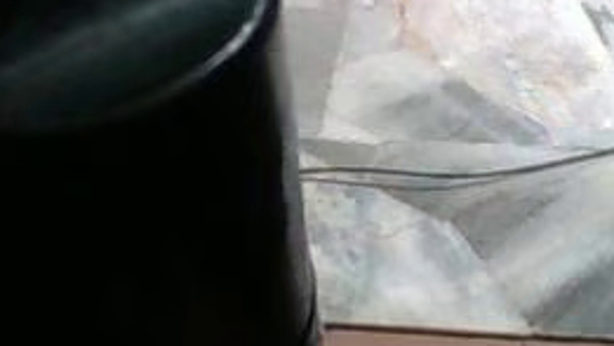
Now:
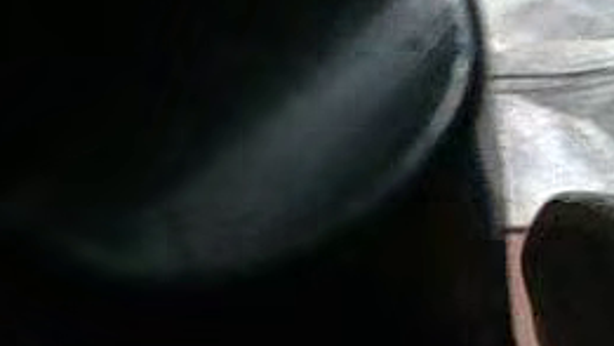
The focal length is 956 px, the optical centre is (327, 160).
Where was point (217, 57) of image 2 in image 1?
moved
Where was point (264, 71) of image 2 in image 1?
moved
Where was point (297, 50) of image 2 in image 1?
moved
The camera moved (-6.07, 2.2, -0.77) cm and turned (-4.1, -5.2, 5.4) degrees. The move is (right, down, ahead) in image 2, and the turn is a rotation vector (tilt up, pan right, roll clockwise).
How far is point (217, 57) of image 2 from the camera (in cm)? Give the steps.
In image 1: it moved, so can't triangulate
Depth by eye ≈ 6.3 cm
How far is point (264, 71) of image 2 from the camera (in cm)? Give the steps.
In image 1: it moved, so can't triangulate
Depth by eye ≈ 6.4 cm
